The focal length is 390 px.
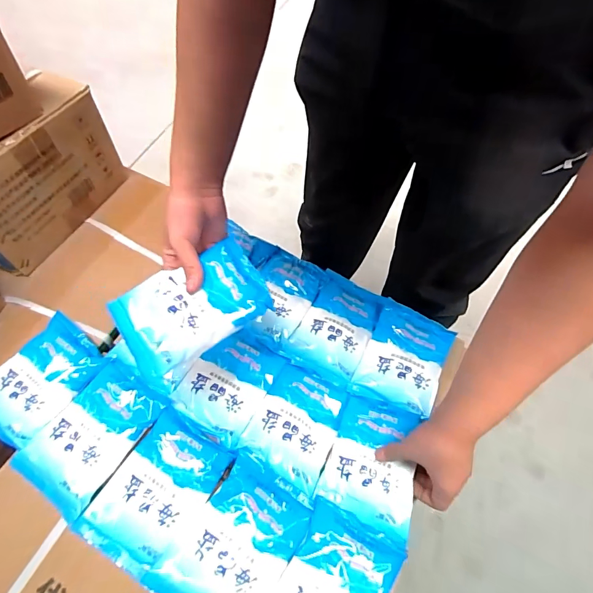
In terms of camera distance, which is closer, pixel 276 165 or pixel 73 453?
pixel 73 453

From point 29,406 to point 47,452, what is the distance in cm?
6.9

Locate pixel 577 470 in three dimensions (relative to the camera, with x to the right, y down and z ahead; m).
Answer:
(0.724, 0.448, 0.994)

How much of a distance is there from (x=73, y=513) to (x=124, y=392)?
0.144 metres

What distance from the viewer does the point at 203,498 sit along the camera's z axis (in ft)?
1.501

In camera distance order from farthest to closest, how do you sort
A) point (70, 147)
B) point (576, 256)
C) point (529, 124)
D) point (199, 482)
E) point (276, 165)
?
point (276, 165)
point (70, 147)
point (199, 482)
point (529, 124)
point (576, 256)

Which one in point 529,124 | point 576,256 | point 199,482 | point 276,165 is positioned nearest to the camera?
point 576,256

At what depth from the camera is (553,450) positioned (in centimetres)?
102.2

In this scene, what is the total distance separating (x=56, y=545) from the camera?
1.454ft

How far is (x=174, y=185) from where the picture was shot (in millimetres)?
436

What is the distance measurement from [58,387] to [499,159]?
60.8cm

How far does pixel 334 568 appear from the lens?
16.62 inches

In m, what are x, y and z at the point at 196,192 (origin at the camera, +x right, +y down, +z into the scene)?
(-0.114, -0.118, 0.438)

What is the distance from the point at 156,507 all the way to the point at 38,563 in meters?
0.141

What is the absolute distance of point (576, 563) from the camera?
0.896 meters

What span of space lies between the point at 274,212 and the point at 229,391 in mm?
968

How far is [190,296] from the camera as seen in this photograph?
1.417 ft

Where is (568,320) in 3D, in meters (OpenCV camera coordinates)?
(0.221, 0.019, 0.315)

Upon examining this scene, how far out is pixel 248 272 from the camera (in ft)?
1.559

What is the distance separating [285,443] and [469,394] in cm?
23.9

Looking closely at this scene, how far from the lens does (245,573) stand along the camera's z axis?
1.368ft

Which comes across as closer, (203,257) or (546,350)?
(546,350)

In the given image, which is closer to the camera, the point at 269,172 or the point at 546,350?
the point at 546,350
